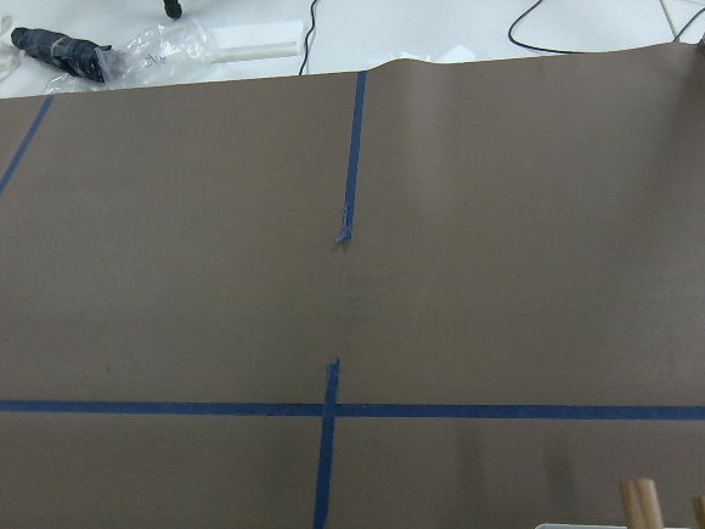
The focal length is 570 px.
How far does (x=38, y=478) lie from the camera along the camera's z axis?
1.464 feet

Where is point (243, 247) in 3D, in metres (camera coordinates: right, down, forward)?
(-0.103, -0.016, 0.540)

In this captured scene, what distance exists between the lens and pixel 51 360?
50.3 centimetres

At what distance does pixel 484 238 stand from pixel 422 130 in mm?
151

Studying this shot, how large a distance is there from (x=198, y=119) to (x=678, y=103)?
51.0 cm

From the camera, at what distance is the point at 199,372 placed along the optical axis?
0.474 metres

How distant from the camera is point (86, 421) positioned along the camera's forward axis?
466mm

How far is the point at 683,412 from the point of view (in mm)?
397

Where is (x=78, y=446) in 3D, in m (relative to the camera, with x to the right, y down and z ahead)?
(-0.218, 0.145, 0.455)

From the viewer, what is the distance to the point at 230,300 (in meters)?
0.508

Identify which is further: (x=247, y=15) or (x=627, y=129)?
(x=247, y=15)

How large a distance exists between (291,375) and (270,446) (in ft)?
0.190

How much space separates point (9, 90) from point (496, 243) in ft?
2.635

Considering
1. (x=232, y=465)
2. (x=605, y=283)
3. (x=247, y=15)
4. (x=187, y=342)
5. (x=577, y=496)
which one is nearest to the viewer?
(x=577, y=496)

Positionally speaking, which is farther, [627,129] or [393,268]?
[627,129]

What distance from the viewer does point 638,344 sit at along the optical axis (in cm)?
42.8

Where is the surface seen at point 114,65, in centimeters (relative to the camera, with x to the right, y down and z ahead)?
(-35.1, -29.5, 83.9)

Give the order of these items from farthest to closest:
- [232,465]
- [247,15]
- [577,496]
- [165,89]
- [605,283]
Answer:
1. [247,15]
2. [165,89]
3. [605,283]
4. [232,465]
5. [577,496]

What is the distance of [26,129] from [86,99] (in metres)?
0.080

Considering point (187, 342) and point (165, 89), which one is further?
point (165, 89)

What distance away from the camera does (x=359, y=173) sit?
569 mm

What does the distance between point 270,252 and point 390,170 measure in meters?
0.145

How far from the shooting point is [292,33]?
88.4 centimetres
